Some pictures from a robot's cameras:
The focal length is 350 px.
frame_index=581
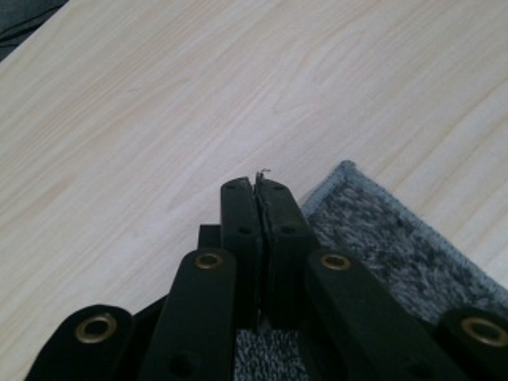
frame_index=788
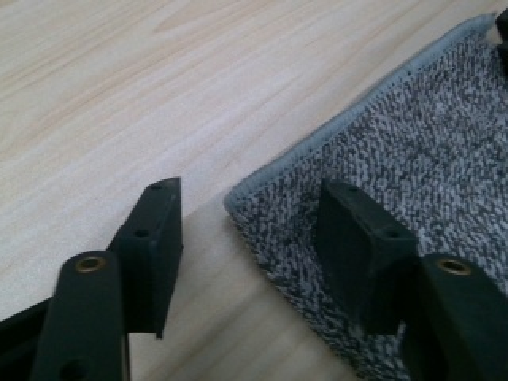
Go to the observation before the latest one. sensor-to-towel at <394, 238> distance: 14.9cm
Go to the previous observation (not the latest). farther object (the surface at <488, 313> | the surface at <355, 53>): the surface at <355, 53>
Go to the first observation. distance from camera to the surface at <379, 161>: 16.5cm
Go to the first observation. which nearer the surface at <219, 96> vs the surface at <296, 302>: the surface at <296, 302>
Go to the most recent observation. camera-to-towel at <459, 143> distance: 10.9cm
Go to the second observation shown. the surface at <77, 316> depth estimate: 5.3cm
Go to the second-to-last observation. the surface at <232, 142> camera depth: 17.9cm
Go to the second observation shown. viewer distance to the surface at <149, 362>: 9.6cm
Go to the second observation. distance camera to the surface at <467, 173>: 10.5cm
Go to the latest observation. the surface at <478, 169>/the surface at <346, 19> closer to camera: the surface at <478, 169>
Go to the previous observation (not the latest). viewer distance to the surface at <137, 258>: 17.0cm
